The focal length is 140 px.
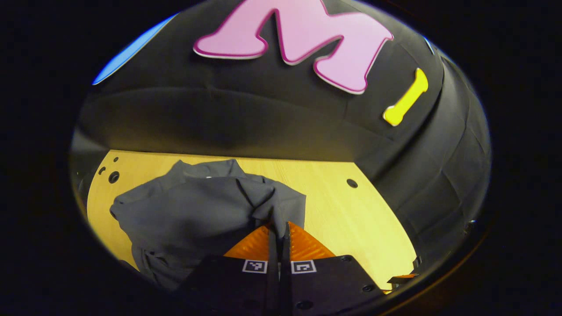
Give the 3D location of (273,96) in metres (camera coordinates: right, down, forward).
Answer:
(-0.015, -0.140, 0.242)

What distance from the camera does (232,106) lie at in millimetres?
244

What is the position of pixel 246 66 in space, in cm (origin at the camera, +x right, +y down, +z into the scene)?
(-5.6, -17.6, 17.4)

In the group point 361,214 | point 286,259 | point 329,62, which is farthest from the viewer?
point 361,214

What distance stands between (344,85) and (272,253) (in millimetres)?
328

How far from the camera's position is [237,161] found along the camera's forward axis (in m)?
0.417

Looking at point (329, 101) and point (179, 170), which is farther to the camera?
point (179, 170)

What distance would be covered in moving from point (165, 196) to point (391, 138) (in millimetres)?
813

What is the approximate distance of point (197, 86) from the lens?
18.1cm

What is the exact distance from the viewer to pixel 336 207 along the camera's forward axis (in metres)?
0.371

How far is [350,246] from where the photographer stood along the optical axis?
26.4 centimetres

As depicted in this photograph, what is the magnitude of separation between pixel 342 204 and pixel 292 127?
0.979 feet

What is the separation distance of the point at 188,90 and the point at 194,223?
0.276 meters

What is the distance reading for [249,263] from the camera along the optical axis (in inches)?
2.38

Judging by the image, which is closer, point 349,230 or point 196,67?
point 196,67

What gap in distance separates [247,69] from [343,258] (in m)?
0.285

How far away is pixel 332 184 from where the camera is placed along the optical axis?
449 mm

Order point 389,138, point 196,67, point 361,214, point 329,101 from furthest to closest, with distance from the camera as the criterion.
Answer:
point 389,138
point 361,214
point 329,101
point 196,67

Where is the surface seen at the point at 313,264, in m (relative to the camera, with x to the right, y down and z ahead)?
(0.019, 0.069, 0.061)

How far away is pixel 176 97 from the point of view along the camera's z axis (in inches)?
7.17

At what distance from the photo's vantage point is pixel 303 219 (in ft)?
0.992

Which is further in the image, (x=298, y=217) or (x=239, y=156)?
(x=239, y=156)

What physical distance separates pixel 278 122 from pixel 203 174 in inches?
9.84
